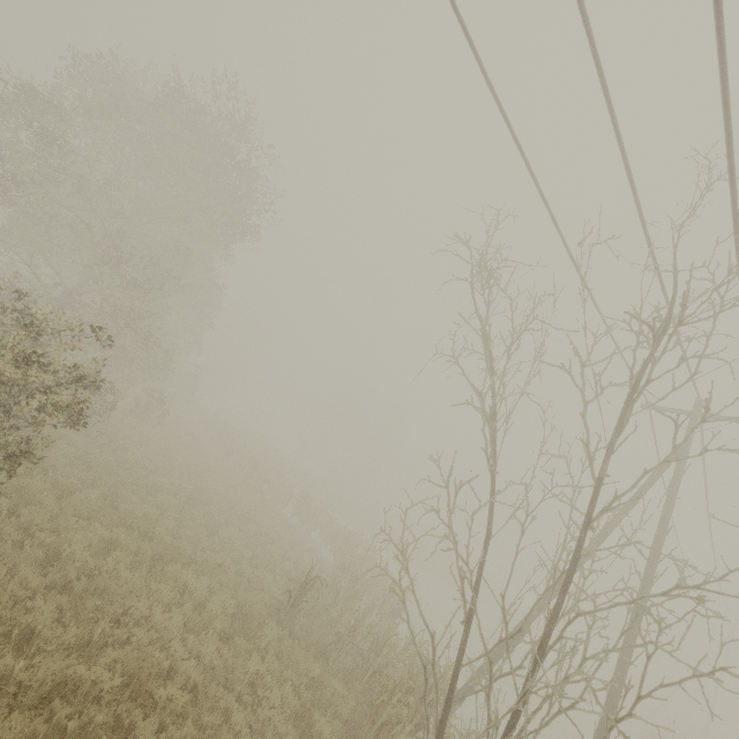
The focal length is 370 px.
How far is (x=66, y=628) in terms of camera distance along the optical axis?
5707 millimetres

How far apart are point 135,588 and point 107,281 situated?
14.8 metres

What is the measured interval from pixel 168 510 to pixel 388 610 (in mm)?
9152

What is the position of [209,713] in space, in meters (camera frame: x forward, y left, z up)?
(6.40, 2.77, -5.95)

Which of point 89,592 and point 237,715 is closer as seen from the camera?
point 237,715

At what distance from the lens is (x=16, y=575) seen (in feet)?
21.0

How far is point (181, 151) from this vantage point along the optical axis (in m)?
20.0

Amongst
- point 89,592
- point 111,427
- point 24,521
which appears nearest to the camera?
point 89,592

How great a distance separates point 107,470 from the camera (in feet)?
40.3

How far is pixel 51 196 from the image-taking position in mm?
17734

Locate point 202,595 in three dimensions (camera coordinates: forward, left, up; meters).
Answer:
(9.43, 4.26, -5.76)

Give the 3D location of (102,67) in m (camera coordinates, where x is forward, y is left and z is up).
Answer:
(18.88, 13.65, 15.42)

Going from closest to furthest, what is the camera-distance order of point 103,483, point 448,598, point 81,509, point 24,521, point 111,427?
point 24,521 → point 81,509 → point 103,483 → point 111,427 → point 448,598

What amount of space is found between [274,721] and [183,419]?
97.4ft

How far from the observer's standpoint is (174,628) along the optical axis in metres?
7.24

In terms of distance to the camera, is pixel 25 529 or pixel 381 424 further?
pixel 381 424

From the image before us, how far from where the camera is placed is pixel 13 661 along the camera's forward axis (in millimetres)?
5383

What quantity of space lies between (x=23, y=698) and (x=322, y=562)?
15815mm

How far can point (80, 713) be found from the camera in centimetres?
507

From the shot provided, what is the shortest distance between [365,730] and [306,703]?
1394mm

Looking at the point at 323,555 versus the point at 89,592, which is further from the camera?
the point at 323,555

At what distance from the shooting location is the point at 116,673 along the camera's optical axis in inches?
221
